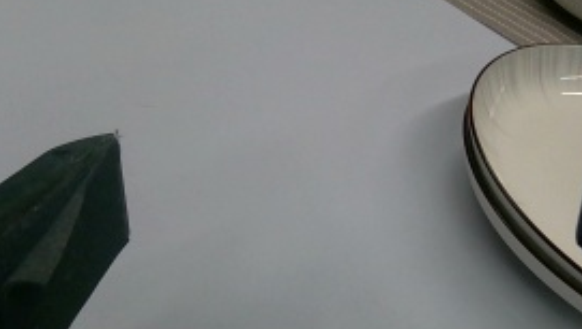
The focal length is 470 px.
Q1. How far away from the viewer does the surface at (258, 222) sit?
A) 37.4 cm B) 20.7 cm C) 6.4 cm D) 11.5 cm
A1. B) 20.7 cm

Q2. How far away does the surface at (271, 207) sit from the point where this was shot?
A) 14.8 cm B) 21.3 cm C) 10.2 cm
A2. B) 21.3 cm

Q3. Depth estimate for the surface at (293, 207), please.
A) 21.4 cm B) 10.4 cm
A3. A) 21.4 cm

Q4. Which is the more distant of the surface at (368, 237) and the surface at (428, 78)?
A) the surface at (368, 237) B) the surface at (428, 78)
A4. B) the surface at (428, 78)

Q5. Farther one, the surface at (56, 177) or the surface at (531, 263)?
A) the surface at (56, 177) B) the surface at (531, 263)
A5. B) the surface at (531, 263)

